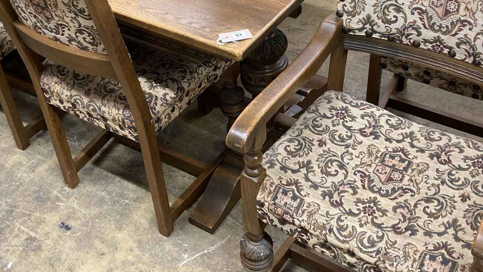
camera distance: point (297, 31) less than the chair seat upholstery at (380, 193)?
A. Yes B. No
B

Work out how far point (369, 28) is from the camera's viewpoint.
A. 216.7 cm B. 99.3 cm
A

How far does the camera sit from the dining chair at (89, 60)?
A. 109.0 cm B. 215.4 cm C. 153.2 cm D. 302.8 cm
B

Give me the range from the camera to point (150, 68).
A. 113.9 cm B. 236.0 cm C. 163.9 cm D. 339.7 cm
B

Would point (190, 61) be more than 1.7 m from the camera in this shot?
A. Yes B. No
A

